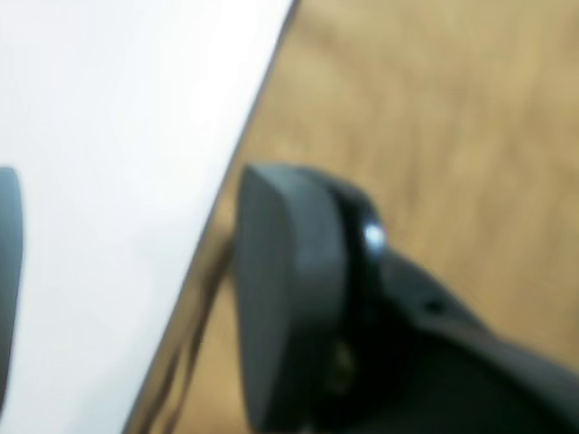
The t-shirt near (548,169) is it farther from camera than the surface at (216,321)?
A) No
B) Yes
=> B) Yes
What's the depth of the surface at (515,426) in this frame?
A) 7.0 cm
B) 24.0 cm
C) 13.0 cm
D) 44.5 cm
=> A) 7.0 cm
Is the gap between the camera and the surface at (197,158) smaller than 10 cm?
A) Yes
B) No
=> B) No
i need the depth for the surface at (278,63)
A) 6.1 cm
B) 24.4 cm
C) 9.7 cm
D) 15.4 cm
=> B) 24.4 cm
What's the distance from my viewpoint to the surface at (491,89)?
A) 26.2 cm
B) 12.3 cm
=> A) 26.2 cm
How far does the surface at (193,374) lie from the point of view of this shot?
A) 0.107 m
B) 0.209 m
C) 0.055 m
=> B) 0.209 m
